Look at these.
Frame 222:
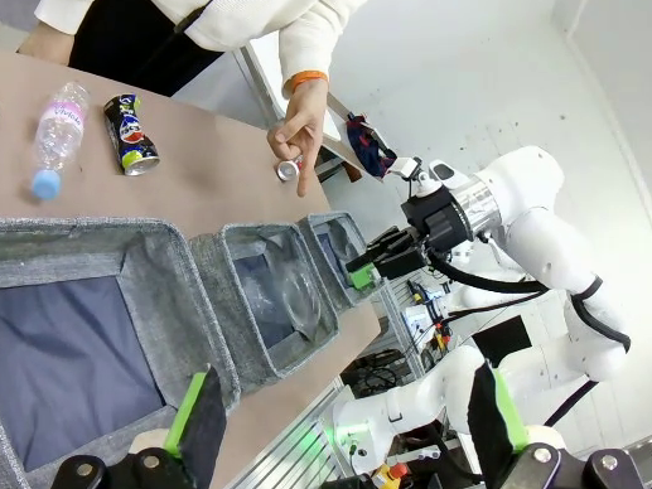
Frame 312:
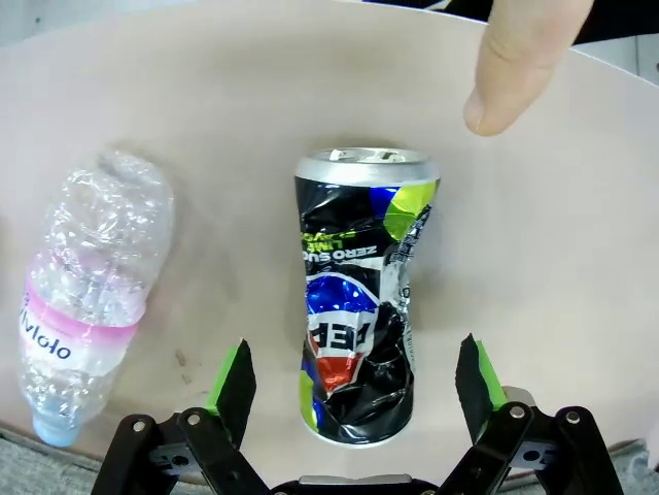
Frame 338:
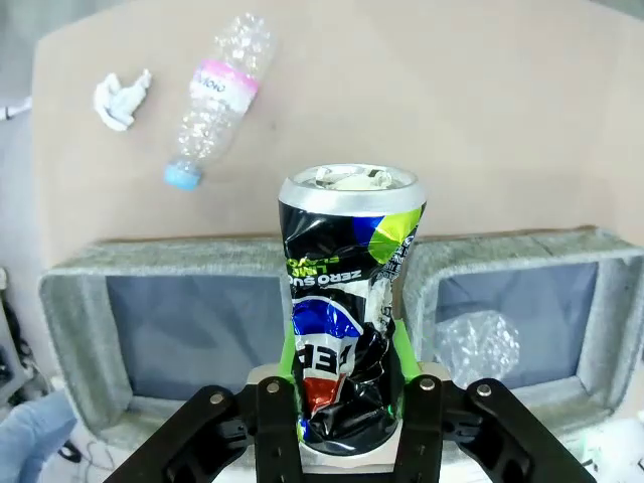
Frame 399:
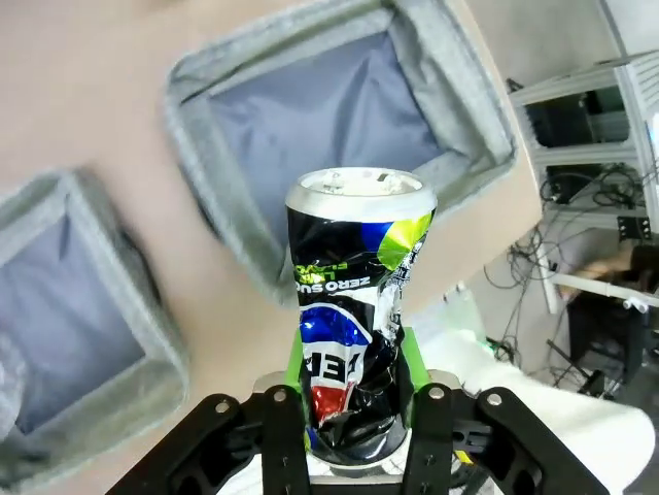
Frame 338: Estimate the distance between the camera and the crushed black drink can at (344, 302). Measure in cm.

11.0 cm.

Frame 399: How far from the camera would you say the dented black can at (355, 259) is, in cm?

10.7 cm.

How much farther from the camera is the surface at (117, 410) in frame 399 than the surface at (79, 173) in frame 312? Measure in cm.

19.9 cm.

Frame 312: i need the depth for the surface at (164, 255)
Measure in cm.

14.5 cm.

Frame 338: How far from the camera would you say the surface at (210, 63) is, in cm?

27.3 cm.

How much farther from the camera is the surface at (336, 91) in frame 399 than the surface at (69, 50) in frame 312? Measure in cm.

22.9 cm.

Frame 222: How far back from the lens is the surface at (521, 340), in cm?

292.6 cm.

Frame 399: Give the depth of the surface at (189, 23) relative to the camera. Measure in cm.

30.1 cm.

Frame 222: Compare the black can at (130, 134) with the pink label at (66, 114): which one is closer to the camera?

The pink label.

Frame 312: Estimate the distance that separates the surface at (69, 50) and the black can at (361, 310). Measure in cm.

18.0 cm.

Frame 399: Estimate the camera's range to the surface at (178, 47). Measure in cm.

30.2 cm.

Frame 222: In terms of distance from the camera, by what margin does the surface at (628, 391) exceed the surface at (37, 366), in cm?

284.7 cm.

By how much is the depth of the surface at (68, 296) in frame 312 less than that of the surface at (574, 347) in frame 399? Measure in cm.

186.7 cm.

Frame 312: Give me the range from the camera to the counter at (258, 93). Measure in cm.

14.1 cm.

